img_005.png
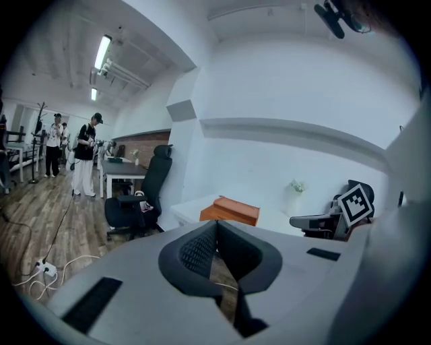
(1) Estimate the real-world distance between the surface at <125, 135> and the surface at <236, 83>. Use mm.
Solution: ~3680 mm
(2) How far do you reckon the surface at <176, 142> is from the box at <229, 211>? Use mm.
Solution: ~1027 mm
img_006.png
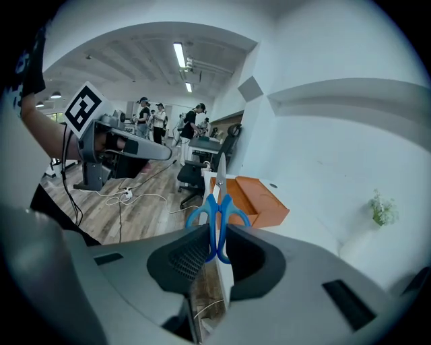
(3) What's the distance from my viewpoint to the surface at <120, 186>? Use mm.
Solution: ~1430 mm
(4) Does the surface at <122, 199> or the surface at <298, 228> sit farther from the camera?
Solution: The surface at <122, 199>
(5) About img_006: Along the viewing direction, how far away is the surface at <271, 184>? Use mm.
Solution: ~768 mm
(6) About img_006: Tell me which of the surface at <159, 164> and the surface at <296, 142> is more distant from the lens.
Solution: The surface at <159, 164>
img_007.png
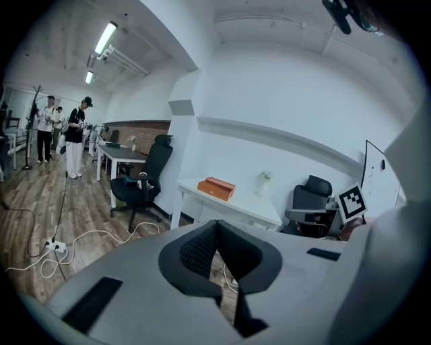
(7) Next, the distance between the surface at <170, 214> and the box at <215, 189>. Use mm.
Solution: ~1172 mm
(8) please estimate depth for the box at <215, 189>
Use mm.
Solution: ~698 mm
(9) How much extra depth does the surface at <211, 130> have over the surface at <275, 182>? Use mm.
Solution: ~276 mm
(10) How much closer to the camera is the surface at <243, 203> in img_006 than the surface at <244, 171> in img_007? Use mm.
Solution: 835 mm
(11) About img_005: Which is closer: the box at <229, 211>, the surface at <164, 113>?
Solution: The box at <229, 211>
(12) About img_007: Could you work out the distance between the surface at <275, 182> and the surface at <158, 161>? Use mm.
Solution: ~1543 mm
